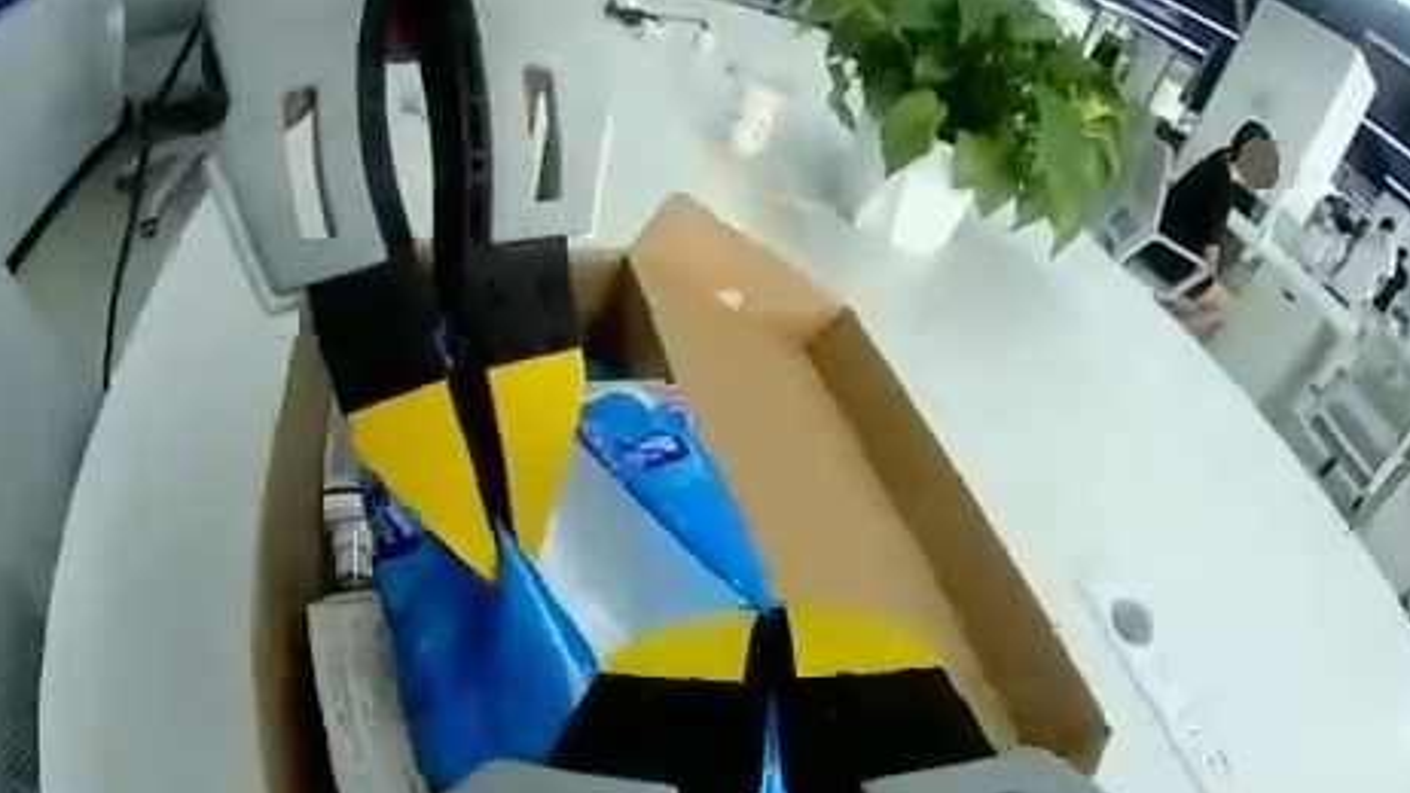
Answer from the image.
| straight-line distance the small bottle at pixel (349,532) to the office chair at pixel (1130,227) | 2.831 m |
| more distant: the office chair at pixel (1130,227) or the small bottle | the office chair |
